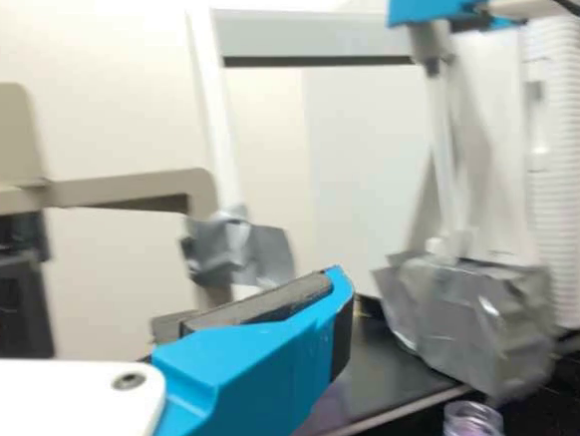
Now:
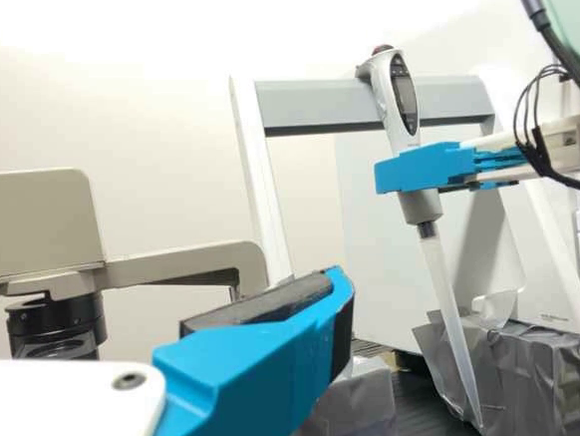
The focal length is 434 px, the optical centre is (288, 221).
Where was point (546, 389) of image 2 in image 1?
[490, 319]
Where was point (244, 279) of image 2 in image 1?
[196, 207]
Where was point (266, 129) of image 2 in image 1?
[224, 58]
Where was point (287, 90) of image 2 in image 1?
[245, 17]
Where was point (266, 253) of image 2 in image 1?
[219, 181]
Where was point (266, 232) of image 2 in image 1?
[219, 160]
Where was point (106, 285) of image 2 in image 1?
[49, 204]
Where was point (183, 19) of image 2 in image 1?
out of view
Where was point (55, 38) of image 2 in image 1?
out of view
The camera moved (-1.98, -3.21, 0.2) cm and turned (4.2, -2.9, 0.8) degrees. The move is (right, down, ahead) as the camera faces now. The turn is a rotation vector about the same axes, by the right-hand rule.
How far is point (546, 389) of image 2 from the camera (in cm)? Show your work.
In image 1: (490, 319)
Lens distortion: small
Corrected for the turn = (490, 319) rotated by (-4.2, 2.9, -0.8) degrees = (523, 353)
Shift in y = 353 − 389 = -36 px
Pixels from centre = 353 − 221 = 132 px
Depth = (focal length × move down − pixels from centre × move ahead) / shift = (434 × (-3.21) − 132 × 0.2) / (-36) = (-1393.14 − 26.4) / (-36) = -1419.54 / (-36) = 39.4 cm
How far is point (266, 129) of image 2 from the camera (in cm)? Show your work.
In image 1: (224, 58)
Lens distortion: small
Corrected for the turn = (224, 58) rotated by (-4.2, 2.9, -0.8) degrees = (246, 95)
Shift in y = 95 − 129 = -34 px
Pixels from centre = 95 − 221 = -126 px
Depth = (focal length × move down − pixels from centre × move ahead) / shift = (434 × (-3.21) − (-126) × 0.2) / (-34) = (-1393.14 − (-25.2)) / (-34) = -1367.94 / (-34) = 40.2 cm
